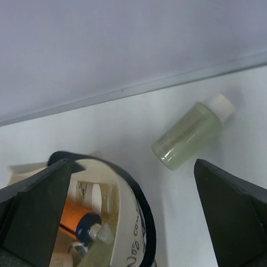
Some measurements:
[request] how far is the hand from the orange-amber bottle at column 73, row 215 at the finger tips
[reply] 30.2 centimeters
